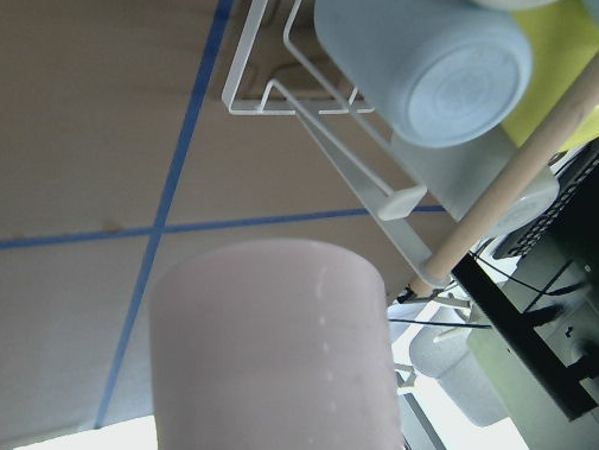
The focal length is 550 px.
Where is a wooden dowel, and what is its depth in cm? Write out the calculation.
Position in the image: (592, 84)
Edge pixels: (516, 153), (538, 171)
Size in pixels = √((538 − 516)² + (171 − 153)²) = 28 px
Physical size ≈ 1.2 cm
Distance = focal length × physical size / size in pixels = 550 × 1.2 / 28 = 23.6 cm
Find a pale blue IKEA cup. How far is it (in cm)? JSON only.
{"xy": [441, 64], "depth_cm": 20.0}
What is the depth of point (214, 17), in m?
0.33
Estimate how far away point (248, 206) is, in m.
0.48
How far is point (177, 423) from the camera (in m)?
0.12
